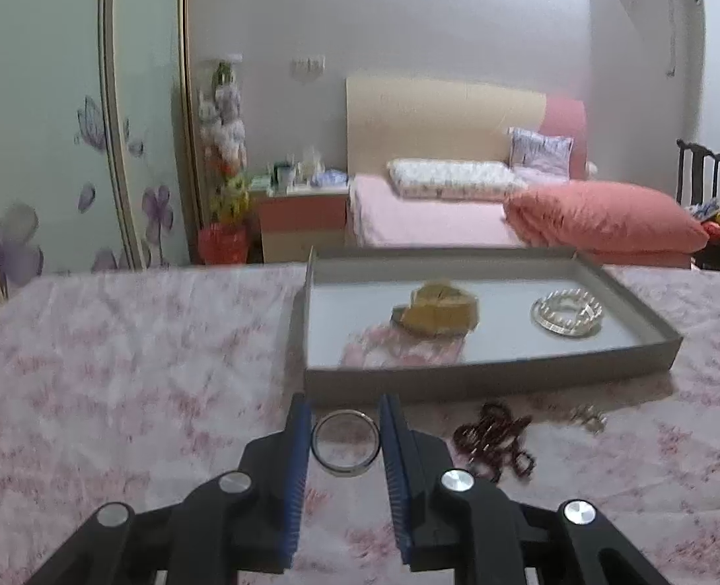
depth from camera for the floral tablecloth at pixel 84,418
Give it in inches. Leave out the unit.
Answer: 9.5
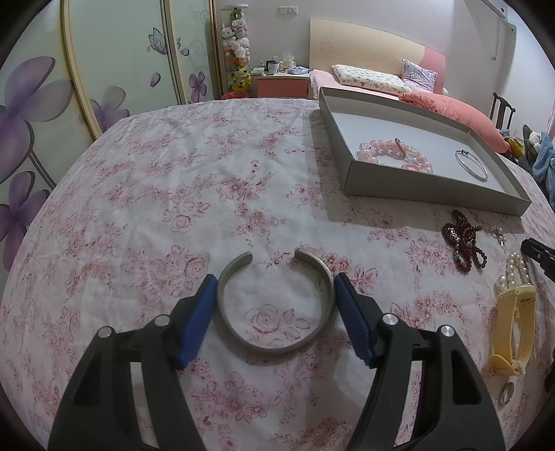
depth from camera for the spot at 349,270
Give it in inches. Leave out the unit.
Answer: 5.2
